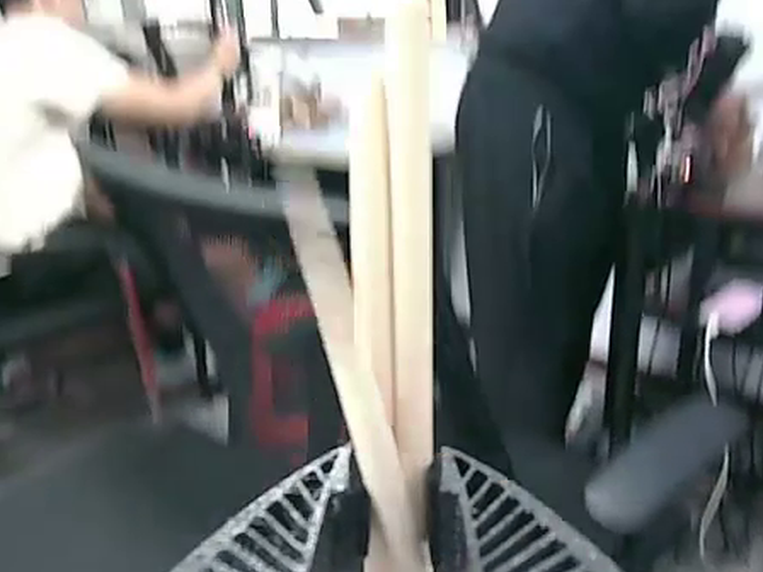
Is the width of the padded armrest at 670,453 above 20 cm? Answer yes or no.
No.
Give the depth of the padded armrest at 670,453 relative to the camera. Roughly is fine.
77 cm.
